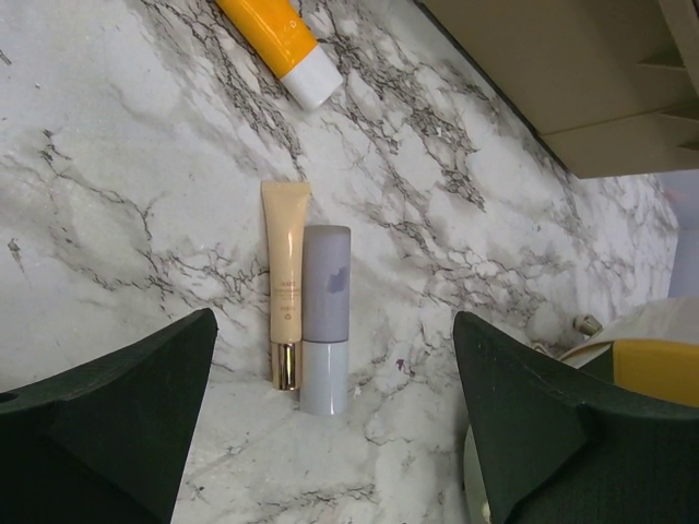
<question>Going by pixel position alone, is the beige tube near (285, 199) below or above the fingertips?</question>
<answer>above</answer>
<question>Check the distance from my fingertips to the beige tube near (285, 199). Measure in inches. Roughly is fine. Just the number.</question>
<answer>5</answer>
